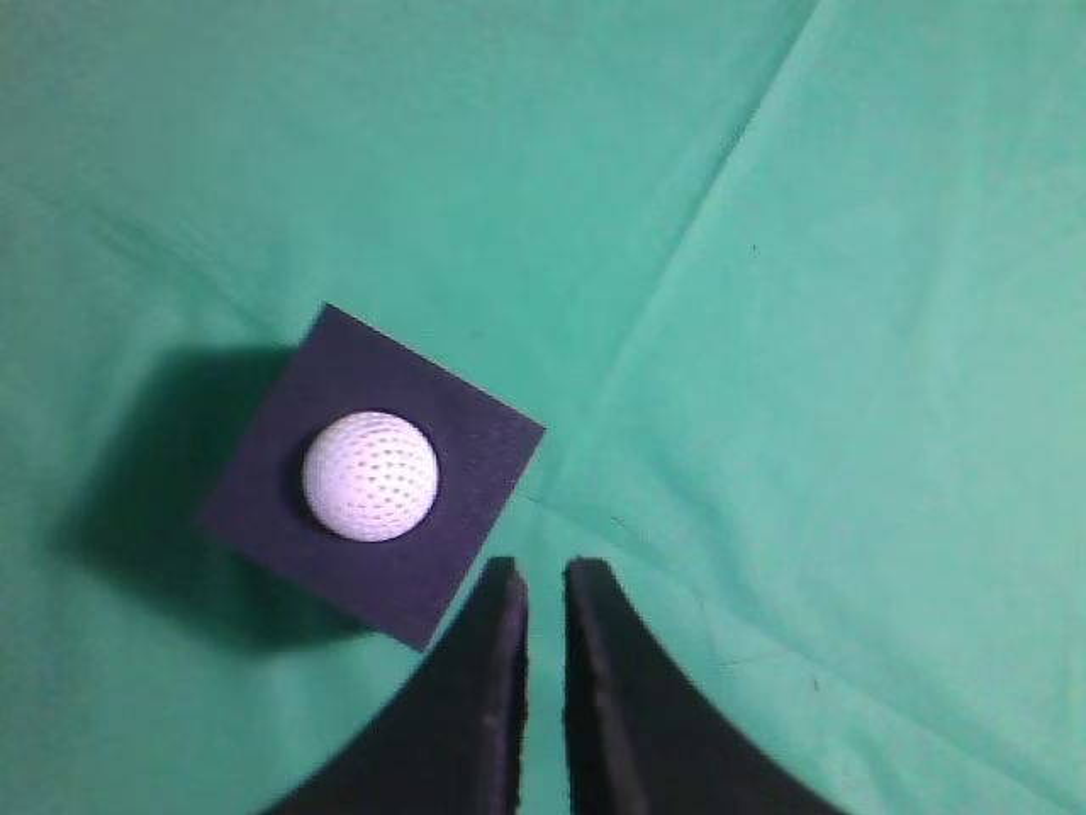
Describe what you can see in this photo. A white dimpled ball sits on top of a dark, square, flat-topped object, which casts a shadow on a creased green cloth. Two dark gripper fingers reach in from the bottom edge. The rest of the cloth is mostly bare.
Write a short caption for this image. A white dimpled ball rests on a dark square block over green cloth, with a gripper nearby.
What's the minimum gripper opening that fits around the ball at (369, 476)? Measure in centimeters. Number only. 4.2
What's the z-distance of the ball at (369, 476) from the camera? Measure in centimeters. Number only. 25.3
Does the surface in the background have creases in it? Yes, it has several creases.
